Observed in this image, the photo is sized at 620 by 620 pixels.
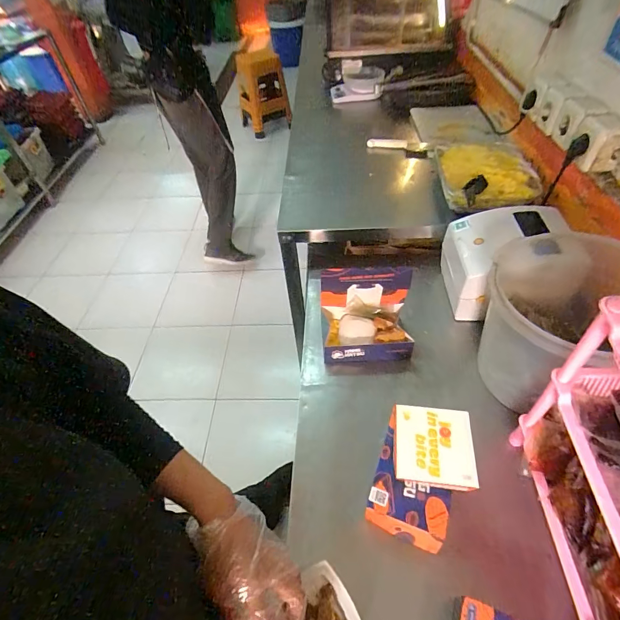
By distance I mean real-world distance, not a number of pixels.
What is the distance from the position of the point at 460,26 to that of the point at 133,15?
3.815ft

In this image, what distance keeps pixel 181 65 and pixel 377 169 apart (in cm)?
84.6

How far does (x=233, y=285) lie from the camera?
194.8 centimetres

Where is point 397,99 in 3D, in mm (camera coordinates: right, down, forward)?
(276, -661, 1156)

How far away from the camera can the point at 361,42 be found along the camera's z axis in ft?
4.530

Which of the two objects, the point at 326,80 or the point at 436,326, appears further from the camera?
the point at 326,80

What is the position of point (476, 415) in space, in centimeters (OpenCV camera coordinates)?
(30.0, 18.9, 66.2)

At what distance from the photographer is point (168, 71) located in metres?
1.445

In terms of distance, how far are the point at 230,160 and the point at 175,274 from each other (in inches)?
27.06

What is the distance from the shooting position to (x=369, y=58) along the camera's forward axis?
4.447 feet

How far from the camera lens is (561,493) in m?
0.518

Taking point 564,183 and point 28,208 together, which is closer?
point 564,183

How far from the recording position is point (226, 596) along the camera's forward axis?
1.265 feet

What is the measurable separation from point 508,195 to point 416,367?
0.464 metres

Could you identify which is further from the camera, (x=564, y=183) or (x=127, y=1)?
(x=127, y=1)

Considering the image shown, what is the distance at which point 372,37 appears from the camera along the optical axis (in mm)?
1331

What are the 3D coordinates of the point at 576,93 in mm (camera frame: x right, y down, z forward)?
(518, -420, 715)

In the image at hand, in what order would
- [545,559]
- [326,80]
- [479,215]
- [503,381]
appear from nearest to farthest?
[545,559], [503,381], [479,215], [326,80]

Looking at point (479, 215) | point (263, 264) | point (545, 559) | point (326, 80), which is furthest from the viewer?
point (263, 264)

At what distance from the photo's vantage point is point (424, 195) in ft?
4.201

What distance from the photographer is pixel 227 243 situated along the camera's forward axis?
2199mm

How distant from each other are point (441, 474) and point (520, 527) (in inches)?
7.38

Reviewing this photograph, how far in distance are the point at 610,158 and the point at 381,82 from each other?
0.822 metres
